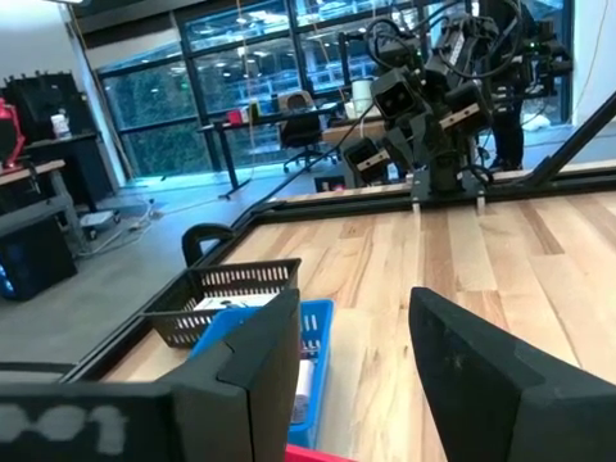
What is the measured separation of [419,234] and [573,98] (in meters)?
4.100

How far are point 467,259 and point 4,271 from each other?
10.660ft

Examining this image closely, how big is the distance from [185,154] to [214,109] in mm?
672

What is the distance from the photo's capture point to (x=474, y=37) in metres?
0.720

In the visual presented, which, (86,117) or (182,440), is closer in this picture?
(182,440)

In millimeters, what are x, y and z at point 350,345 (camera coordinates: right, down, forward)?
(42, 112, 403)

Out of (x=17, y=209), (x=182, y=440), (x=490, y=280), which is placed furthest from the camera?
(x=17, y=209)

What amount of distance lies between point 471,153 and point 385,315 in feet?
1.239

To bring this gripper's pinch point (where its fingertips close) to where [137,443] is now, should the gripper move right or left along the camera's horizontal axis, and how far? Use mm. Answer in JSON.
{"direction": "left", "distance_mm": 28}

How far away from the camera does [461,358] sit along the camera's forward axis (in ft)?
0.245

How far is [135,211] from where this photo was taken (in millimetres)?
4441

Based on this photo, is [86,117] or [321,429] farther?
[86,117]

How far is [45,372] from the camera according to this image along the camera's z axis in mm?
2022

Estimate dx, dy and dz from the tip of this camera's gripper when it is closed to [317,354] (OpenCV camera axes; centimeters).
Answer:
(-0.5, 9.0, 26.1)

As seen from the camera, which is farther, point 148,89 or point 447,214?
point 148,89

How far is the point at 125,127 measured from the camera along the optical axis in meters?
5.117

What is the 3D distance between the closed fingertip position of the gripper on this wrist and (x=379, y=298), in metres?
0.381

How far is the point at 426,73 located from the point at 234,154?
4325mm

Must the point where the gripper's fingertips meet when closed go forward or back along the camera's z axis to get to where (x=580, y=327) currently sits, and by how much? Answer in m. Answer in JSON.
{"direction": "forward", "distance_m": 0.251}

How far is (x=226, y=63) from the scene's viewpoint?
182.14 inches

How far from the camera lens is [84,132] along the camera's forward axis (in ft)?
14.332

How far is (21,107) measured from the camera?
3.801 metres

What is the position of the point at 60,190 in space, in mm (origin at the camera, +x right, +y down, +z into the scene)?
(-2110, -346, 3605)

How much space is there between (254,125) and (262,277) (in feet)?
11.999

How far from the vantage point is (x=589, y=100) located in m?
3.735

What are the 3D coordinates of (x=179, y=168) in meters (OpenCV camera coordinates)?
(-1.572, -0.761, 5.142)

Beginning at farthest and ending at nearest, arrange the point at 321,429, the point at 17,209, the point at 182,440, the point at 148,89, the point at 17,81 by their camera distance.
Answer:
1. the point at 148,89
2. the point at 17,81
3. the point at 17,209
4. the point at 321,429
5. the point at 182,440
